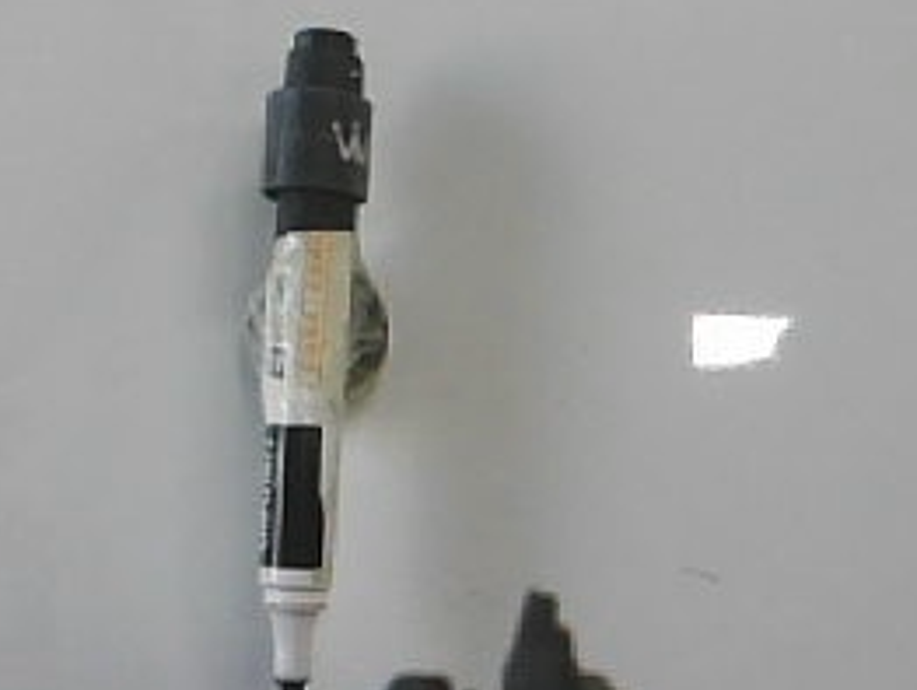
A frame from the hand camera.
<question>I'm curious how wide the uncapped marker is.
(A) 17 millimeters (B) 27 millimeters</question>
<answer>A</answer>
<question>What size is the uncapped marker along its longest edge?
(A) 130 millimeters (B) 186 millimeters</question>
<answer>A</answer>
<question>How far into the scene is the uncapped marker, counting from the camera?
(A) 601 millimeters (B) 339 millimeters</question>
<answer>B</answer>
